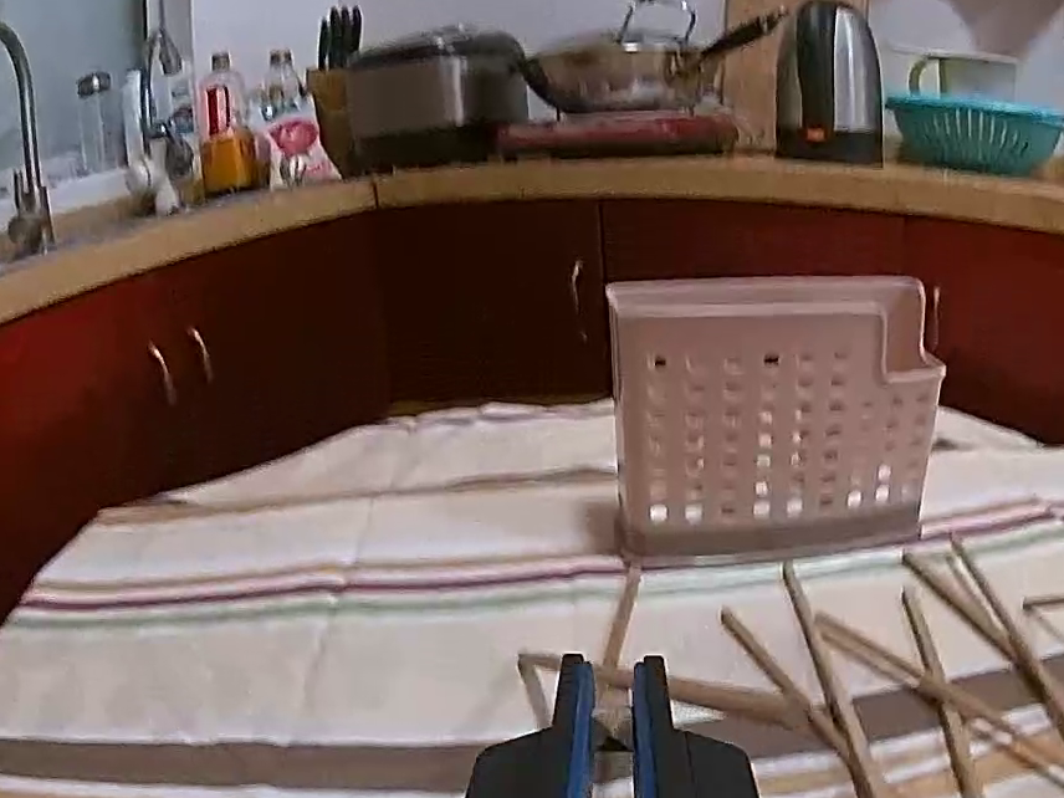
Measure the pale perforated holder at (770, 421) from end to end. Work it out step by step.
True size: about 16.0 cm
Opposite edges: (774, 279), (785, 558)
Size in the image = sqrt((785 - 774)^2 + (558 - 279)^2) = 279 px
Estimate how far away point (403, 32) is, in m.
1.465
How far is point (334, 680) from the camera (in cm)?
34.5
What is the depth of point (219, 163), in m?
1.133
